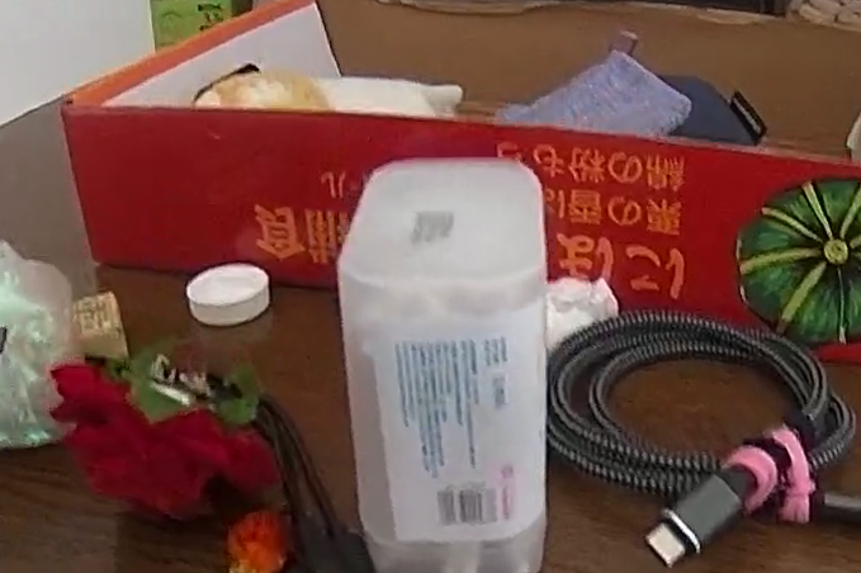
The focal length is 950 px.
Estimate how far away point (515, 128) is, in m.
0.284
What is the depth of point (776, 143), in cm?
48.3
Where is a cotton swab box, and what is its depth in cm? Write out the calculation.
Pixel: (446, 361)
Edges: (346, 377), (547, 377)
Apparent size = 547 - 346 = 201 px
Actual size ≈ 4.0 cm
Distance = focal length * actual size / apparent size = 950 * 4.0 / 201 = 18.9 cm
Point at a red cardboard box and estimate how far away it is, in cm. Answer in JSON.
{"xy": [212, 197], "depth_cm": 32.8}
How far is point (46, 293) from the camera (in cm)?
24.7
